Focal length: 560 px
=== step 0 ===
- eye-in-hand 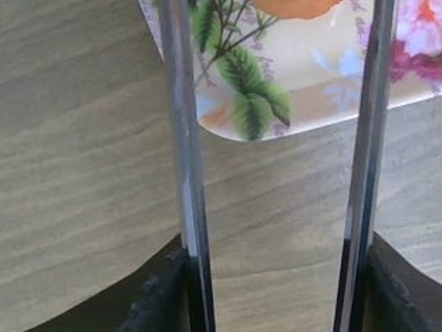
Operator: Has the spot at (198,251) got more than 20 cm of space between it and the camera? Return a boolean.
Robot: False
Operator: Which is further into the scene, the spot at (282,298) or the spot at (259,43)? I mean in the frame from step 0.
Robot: The spot at (282,298).
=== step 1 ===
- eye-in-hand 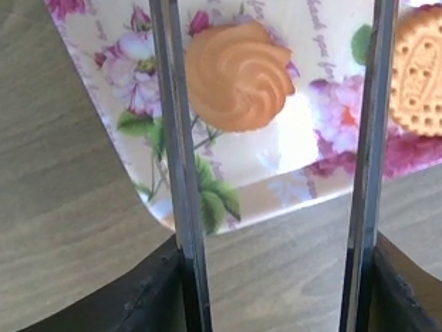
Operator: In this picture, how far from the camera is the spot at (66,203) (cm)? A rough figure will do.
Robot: 24 cm.
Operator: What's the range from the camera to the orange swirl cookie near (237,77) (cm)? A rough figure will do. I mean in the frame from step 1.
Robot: 20 cm.
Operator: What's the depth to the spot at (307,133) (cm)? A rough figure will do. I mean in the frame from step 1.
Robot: 22 cm.
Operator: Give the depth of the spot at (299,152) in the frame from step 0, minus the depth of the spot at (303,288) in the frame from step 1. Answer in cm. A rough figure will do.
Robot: -4 cm.
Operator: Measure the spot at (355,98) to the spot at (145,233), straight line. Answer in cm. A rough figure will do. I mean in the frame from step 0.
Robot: 11 cm.
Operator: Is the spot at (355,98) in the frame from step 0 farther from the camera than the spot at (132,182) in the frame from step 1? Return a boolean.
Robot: False
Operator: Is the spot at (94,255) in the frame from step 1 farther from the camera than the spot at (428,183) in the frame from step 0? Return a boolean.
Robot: True
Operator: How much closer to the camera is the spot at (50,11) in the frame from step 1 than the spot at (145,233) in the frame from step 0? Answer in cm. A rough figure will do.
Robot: 5 cm.
